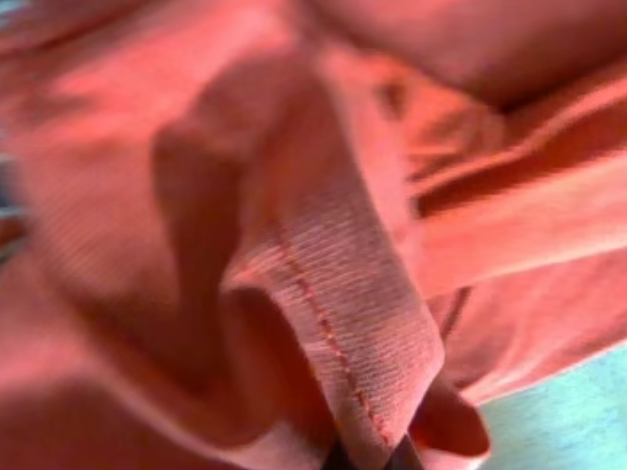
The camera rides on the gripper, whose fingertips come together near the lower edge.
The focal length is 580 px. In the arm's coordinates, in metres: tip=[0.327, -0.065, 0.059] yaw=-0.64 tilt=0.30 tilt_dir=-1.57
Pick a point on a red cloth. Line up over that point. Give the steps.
Red cloth: at (486, 261)
Going straight down, the gripper lands at: (326, 219)
Offset right in the picture ≈ 0.031 m
Offset up in the picture ≈ 0.005 m (measured in the arm's xy plane; from this camera angle, the point appears below the landing spot)
Picture right, in the arm's axes = (cos(yaw), sin(yaw)) = (cos(-0.64), sin(-0.64)) = (0.802, -0.597)
Picture up, in the arm's axes = (-sin(yaw), cos(yaw)) = (0.597, 0.802)
Move = offset right × picture right + offset up × picture up = 0.031 × (0.802, -0.597) + 0.005 × (0.597, 0.802) = (0.028, -0.014) m
Target = tip + move = (0.327, -0.065) + (0.028, -0.014) = (0.355, -0.079) m
Length of the move = √(0.028² + (-0.014)²) = 0.031 m
Lined up before moving (within 0.02 m)? 0.031 ≥ 0.02, so no
